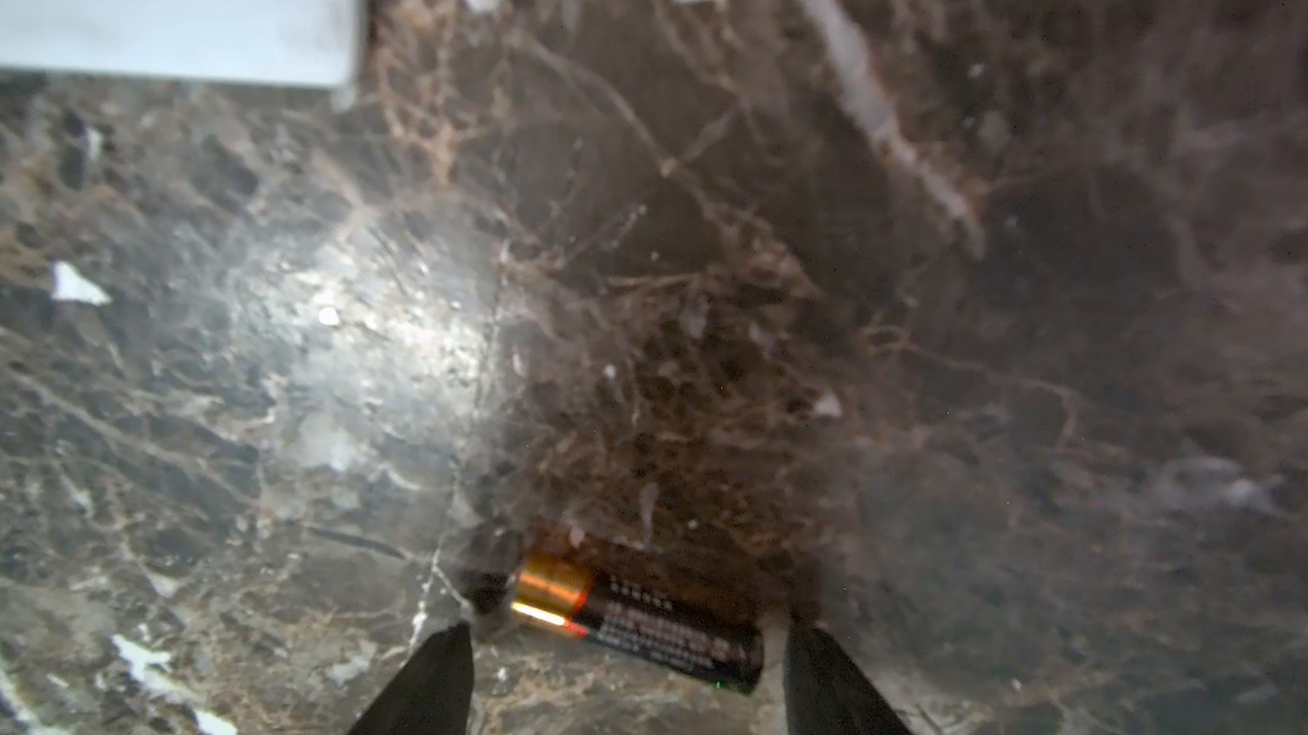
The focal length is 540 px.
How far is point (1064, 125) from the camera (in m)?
0.060
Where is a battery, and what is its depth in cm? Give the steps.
Pixel: (579, 601)
Edges: (513, 580), (762, 664)
Size in the image = √((762 − 513)² + (664 − 580)²) = 263 px
Physical size ≈ 4.2 cm
Depth = focal length × physical size / size in the image = 540 × 4.2 / 263 = 8.6 cm
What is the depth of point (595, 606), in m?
0.084
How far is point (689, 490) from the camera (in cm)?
8.4
